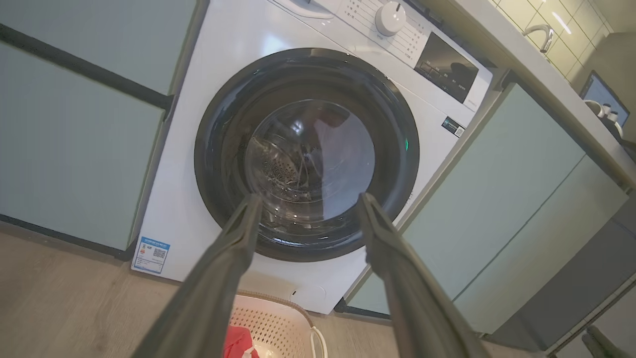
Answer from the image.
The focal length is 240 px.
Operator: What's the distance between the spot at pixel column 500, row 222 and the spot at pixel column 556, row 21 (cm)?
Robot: 107.2 centimeters.
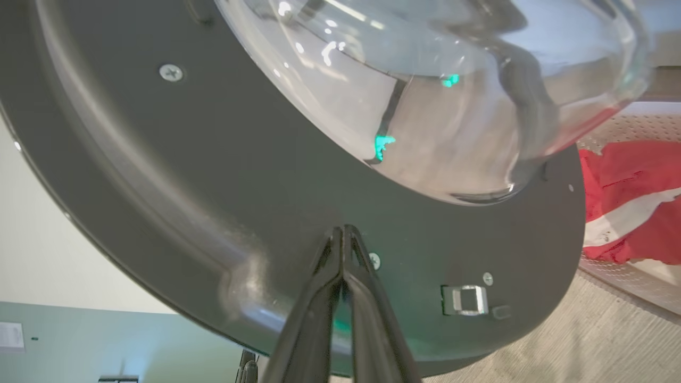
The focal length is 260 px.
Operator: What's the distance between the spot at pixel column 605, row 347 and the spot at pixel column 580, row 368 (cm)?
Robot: 5.5 centimeters.
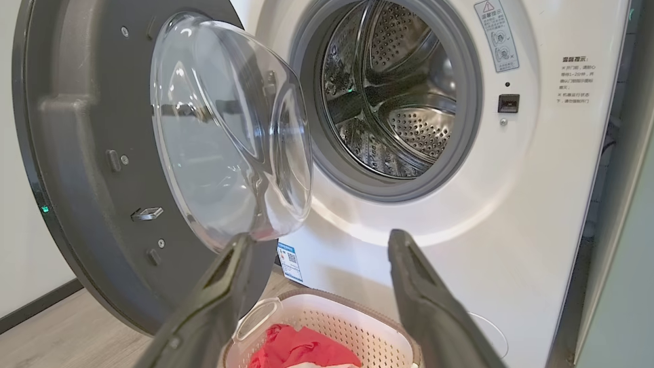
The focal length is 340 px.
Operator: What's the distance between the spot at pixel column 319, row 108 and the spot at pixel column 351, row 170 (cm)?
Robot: 13.8 centimeters.
